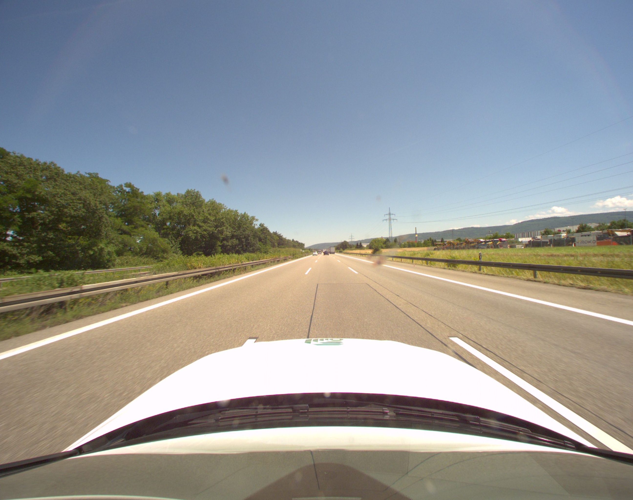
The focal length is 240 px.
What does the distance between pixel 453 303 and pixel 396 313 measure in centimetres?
217

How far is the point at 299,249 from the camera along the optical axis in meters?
59.1

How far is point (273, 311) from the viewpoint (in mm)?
6051

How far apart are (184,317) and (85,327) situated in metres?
1.82

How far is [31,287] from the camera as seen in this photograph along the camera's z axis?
5781 mm

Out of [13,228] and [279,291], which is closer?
[279,291]

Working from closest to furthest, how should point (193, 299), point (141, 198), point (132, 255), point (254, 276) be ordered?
point (193, 299) < point (254, 276) < point (132, 255) < point (141, 198)

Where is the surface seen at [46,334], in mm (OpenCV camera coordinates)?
(-5261, 1621, 4533)

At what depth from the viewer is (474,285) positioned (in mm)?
10030

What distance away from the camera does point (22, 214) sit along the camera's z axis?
24.9 m

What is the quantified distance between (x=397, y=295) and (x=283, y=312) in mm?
3964

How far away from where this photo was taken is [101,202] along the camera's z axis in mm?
31708

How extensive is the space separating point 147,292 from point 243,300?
134 inches

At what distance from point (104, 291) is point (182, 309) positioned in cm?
254

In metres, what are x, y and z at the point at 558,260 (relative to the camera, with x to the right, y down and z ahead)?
(14.34, 0.71, 14.29)

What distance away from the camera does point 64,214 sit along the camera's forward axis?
26.1 metres

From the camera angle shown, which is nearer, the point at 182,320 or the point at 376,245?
the point at 182,320

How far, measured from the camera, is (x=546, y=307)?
6.02 meters

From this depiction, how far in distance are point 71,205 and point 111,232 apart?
9.65 m

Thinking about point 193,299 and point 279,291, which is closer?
point 193,299

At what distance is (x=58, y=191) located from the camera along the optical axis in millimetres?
26024

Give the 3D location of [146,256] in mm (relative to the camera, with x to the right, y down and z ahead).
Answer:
(-31910, 1398, 43390)

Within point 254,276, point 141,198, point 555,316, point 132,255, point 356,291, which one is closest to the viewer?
point 555,316
